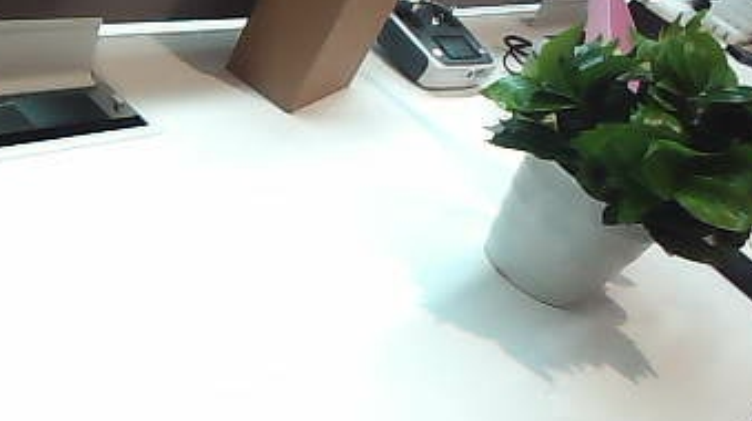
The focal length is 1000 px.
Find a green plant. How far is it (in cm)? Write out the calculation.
Pixel: (690, 156)
Opposite edges: (611, 223), (726, 60)
Size in pixels = √((726 − 611)² + (223 − 60)²) = 199 px
Real size ≈ 17.4 cm
Depth = focal length × real size ÷ size in pixels = 1000 × 17.4 ÷ 199 = 87.4 cm
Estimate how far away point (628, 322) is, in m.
1.065
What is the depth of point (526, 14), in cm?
183.3
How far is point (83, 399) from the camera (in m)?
0.651
